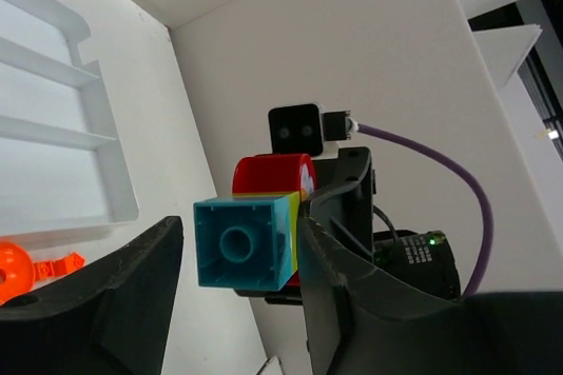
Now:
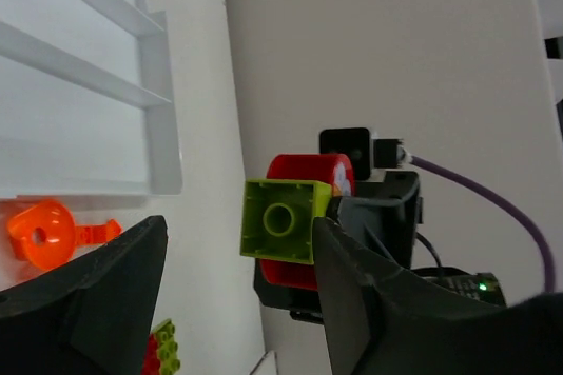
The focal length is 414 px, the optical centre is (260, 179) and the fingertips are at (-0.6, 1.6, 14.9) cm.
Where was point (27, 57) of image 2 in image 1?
out of view
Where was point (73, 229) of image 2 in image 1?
[30, 266]
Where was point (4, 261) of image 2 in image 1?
out of view
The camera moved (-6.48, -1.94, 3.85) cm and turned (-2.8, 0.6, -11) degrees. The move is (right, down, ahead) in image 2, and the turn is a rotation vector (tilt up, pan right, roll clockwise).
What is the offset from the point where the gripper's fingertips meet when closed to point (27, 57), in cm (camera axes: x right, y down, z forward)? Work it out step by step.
Same point in image 1: out of view, so can't triangulate
Estimated depth ≈ 28.3 cm
Right of the camera ≈ -16.1 cm
Down from the camera ≈ -8.5 cm
Offset = (right, down, depth) − fingertips = (-16.1, -8.5, 28.3) − (-0.6, 1.6, 14.9) = (-15.5, -10.1, 13.4) cm
Would the fingertips close on that exact spot? no
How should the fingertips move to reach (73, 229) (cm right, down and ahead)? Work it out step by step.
Same point in image 1: (30, 266)
Lens distortion: small
Corrected for the turn = (30, 266) rotated by (2.8, -0.6, 11) degrees = (15, 200)
Shift in x = 15 − 73 = -58 px
Pixels from centre = 15 − 260 = -245 px
Depth = (focal length × move right − pixels from centre × move ahead) / shift = (414 × (-6.48) − (-245) × 3.85) / (-58) = (-2682.72 − (-943.25)) / (-58) = -1739.47 / (-58) = 30.0 cm
Right of the camera ≈ -13.7 cm
Down from the camera ≈ 3.6 cm
Offset = (right, down, depth) − fingertips = (-13.7, 3.6, 30.0) − (-0.6, 1.6, 14.9) = (-13.1, 2.0, 15.1) cm
Would the fingertips close on that exact spot? no
